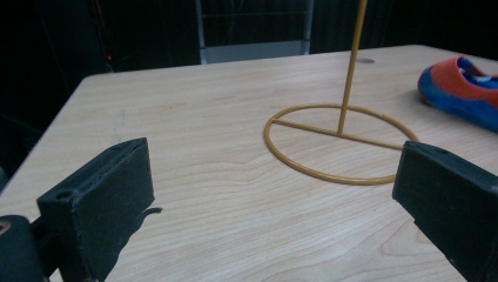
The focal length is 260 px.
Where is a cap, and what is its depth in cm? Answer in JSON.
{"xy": [462, 88], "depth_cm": 28.8}
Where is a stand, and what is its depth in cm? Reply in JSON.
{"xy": [341, 134], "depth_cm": 27.4}
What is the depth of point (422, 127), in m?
0.29
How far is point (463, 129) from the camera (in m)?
0.29
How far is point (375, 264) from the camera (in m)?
0.15
